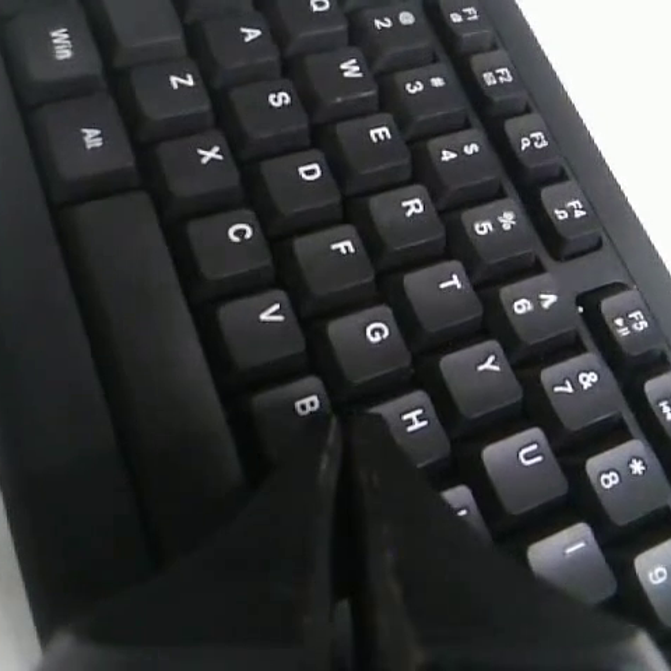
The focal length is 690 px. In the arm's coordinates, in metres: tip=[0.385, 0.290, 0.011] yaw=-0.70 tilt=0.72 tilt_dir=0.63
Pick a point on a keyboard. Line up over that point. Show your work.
Keyboard: pixel (242, 220)
Going straight down, the gripper lands at: (339, 502)
Gap right in the picture ≈ -0.021 m
Gap up in the picture ≈ 0.056 m
Picture right, in the arm's axes = (cos(yaw), sin(yaw)) = (cos(-0.70), sin(-0.70)) = (0.765, -0.644)
Picture up, in the arm's axes = (-sin(yaw), cos(yaw)) = (0.644, 0.765)
Move = gap right × picture right + gap up × picture up = -0.021 × (0.765, -0.644) + 0.056 × (0.644, 0.765) = (0.020, 0.056) m
Goal = tip + move = (0.385, 0.290) + (0.020, 0.056) = (0.405, 0.346) m
Length of the move = √(0.020² + 0.056²) = 0.059 m
Lined up before the move (within 0.02 m)? 0.059 ≥ 0.02, so no
